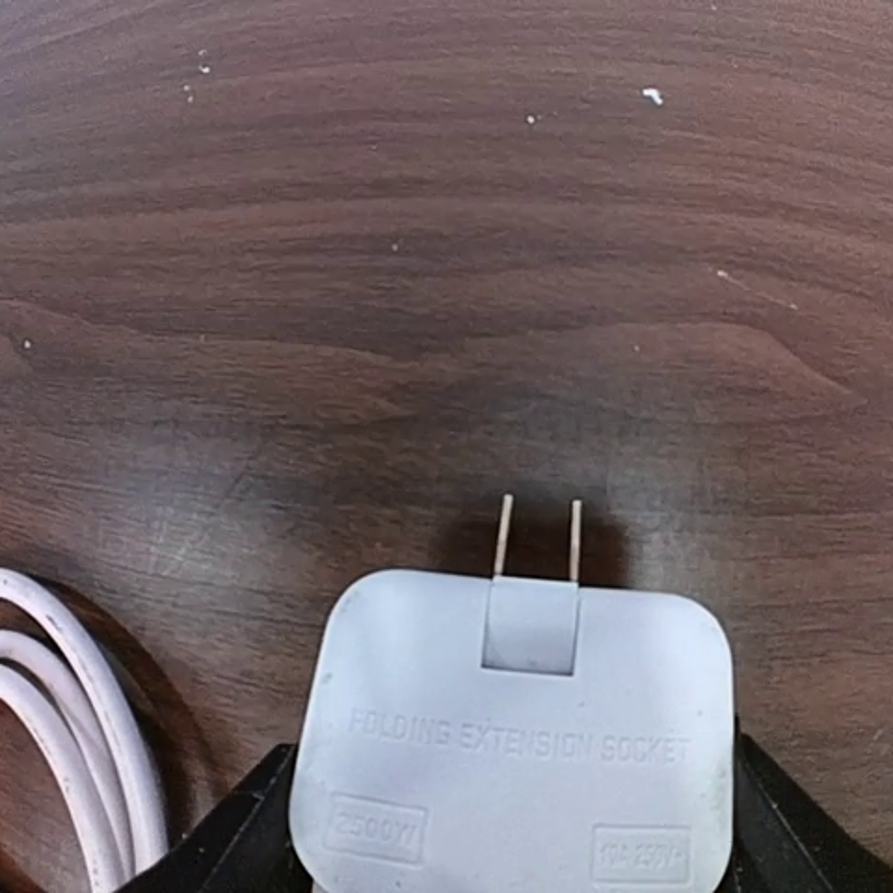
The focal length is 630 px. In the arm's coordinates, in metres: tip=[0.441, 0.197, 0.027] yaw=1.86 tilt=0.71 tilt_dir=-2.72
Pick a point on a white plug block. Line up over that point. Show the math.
White plug block: pixel (527, 735)
Going straight down, the gripper lands at: (506, 780)
Offset right in the picture ~ 0.004 m
Offset up in the picture ~ 0.010 m
Picture right, in the arm's axes = (cos(yaw), sin(yaw)) = (cos(1.86), sin(1.86)) = (-0.285, 0.958)
Picture up, in the arm's axes = (-sin(yaw), cos(yaw)) = (-0.958, -0.285)
Move = offset right * picture right + offset up * picture up = 0.004 * (-0.285, 0.958) + 0.010 * (-0.958, -0.285) = (-0.011, 0.001) m
New position = tip + move = (0.441, 0.197) + (-0.011, 0.001) = (0.430, 0.198) m
Length of the move = sqrt((-0.011)**2 + 0.001**2) = 0.011 m
Lined up already (within 0.02 m)? 0.011 < 0.02, so yes
